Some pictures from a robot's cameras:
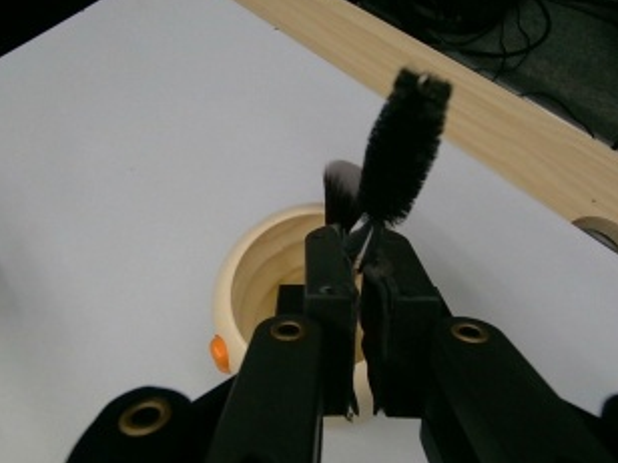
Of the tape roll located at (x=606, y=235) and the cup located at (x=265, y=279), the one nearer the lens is the cup.
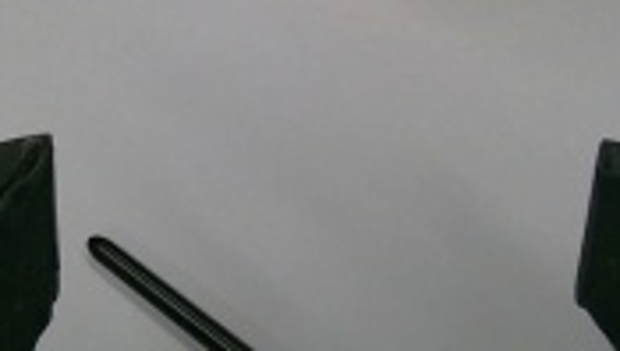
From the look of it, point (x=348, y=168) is 8in from the camera.
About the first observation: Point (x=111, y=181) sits 15in from the camera.
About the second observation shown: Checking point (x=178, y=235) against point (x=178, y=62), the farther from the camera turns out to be point (x=178, y=62).
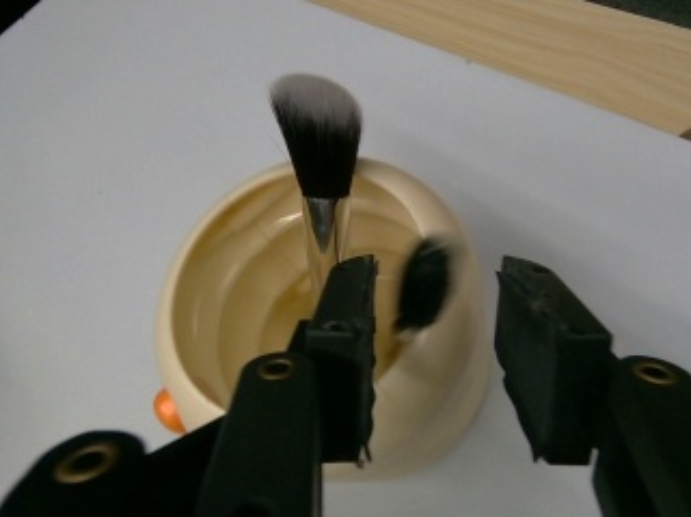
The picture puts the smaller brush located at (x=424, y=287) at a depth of 5in.
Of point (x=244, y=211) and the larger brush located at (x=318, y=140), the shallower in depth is the larger brush located at (x=318, y=140).
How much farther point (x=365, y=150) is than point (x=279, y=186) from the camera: 5in.
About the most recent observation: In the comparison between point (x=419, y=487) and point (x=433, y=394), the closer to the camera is point (x=433, y=394).
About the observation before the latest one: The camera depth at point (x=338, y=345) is 7in.
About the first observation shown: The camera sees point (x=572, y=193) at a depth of 14in.
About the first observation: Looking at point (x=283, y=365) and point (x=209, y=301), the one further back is point (x=209, y=301).
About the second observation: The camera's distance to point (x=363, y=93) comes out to 8in.
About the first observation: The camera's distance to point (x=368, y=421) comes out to 10in.
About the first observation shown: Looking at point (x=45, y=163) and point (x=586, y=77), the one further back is point (x=586, y=77).
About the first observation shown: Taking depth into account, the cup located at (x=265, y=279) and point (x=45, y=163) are 11in apart.
